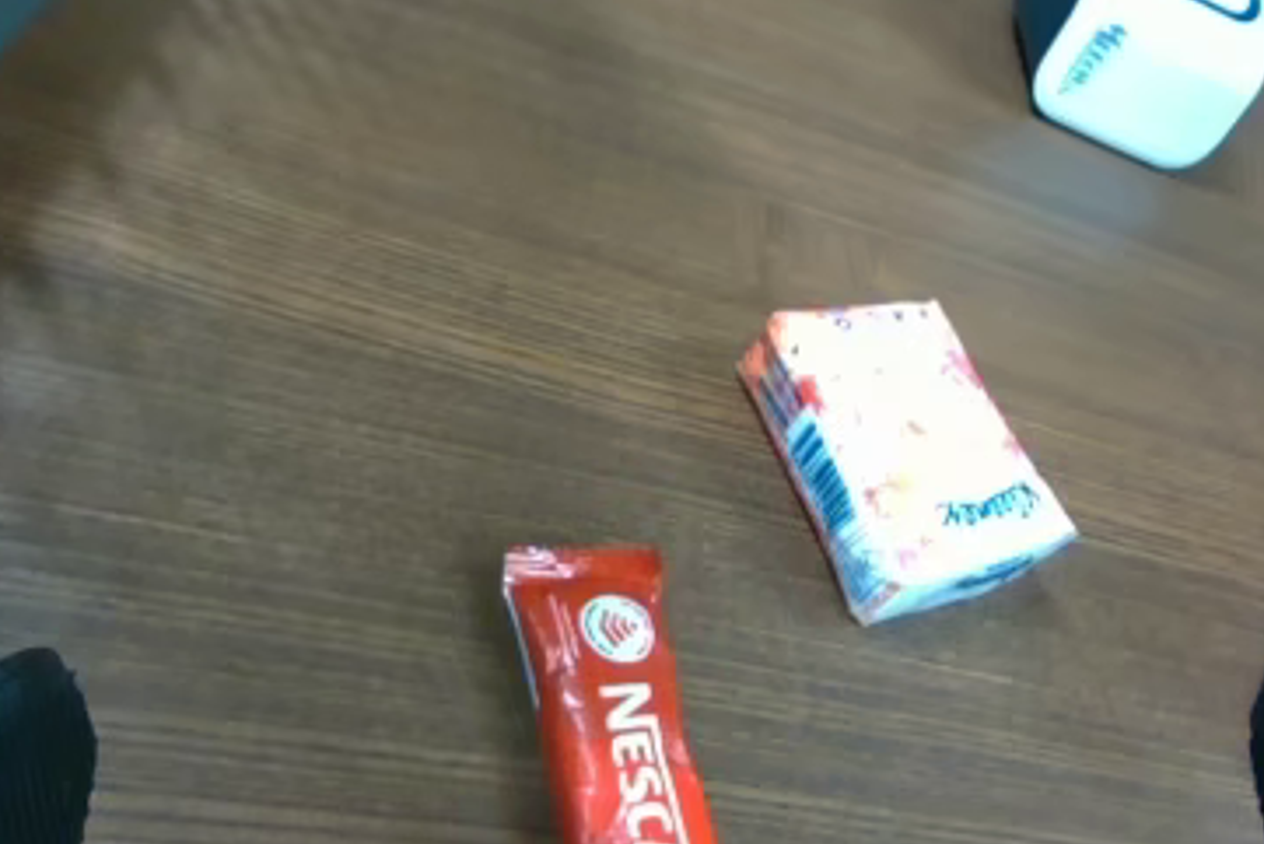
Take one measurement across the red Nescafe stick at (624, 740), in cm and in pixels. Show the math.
True size ≈ 2.5 cm
Edge pixels: (547, 757), (681, 728)
Size in pixels = sqrt((681 - 547)^2 + (757 - 728)^2) = 137 px
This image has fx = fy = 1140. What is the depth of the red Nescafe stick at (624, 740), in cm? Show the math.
Distance = focal length * true size / size in pixels = 1140 * 2.5 / 137 = 20.8 cm
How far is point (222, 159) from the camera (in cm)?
27.6
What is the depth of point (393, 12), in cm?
34.3
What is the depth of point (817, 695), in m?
0.24
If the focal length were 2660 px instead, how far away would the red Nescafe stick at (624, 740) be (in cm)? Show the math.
Distance = focal length * true size / size in pixels = 2660 * 2.5 / 137 = 48.5 cm
